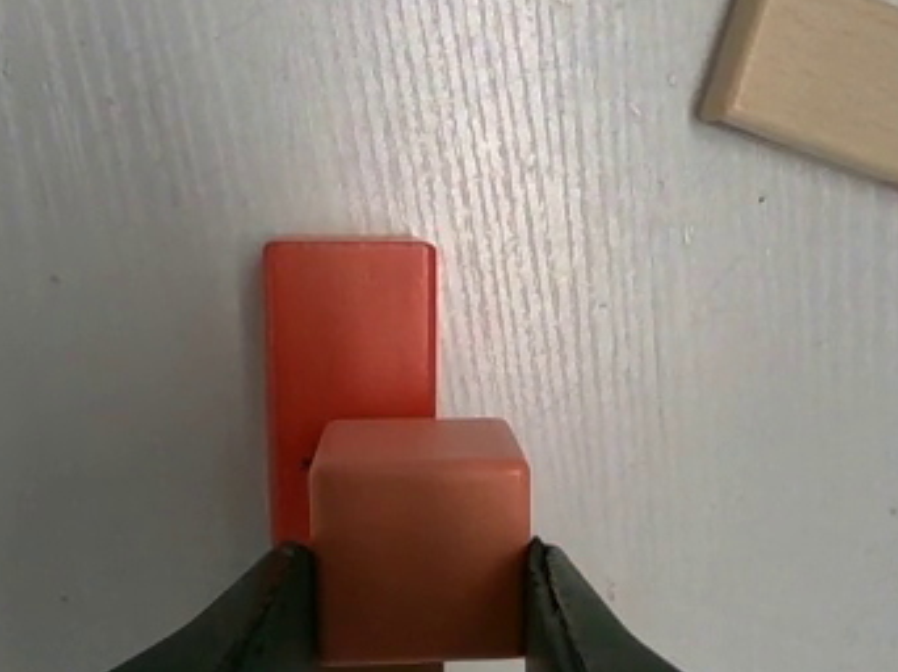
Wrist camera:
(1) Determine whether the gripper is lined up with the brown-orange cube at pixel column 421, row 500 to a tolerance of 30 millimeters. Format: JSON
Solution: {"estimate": true}
